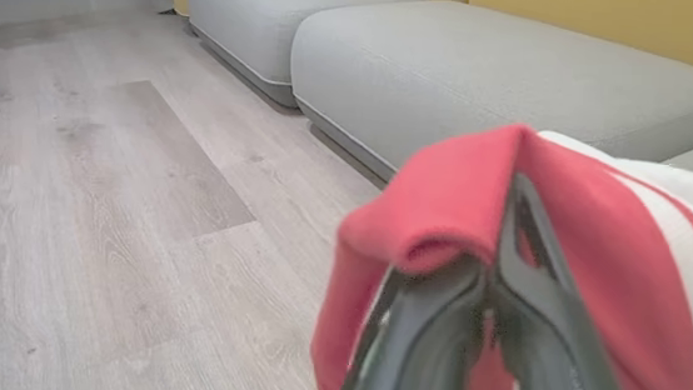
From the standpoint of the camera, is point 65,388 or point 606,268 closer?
point 606,268

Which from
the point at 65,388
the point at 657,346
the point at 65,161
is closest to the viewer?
the point at 657,346

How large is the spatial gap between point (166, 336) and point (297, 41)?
912mm

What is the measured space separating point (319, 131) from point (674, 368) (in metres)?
1.76

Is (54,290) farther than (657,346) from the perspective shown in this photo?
Yes

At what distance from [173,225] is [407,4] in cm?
83.8

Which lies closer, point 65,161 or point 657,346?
point 657,346

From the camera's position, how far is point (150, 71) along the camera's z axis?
2.48 meters

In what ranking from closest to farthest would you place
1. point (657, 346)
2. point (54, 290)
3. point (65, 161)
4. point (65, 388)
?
point (657, 346) → point (65, 388) → point (54, 290) → point (65, 161)

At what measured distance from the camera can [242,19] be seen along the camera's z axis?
82.09 inches

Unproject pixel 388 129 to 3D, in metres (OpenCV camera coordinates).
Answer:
(0.087, -0.142, 1.338)

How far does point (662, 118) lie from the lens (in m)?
0.91

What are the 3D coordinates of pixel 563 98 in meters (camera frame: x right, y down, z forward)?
(0.357, -0.160, 0.976)

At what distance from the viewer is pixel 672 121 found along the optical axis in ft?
3.01

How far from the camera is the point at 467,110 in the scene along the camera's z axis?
1.07m

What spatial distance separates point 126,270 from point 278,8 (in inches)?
35.80

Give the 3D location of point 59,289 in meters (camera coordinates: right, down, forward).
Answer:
(-0.497, 0.161, 1.267)

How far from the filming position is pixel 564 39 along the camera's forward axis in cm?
129.5

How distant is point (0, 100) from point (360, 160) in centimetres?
136.1

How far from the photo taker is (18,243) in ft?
4.69

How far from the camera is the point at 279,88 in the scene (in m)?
1.94

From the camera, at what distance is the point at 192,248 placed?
4.428 ft

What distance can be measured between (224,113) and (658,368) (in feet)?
6.54
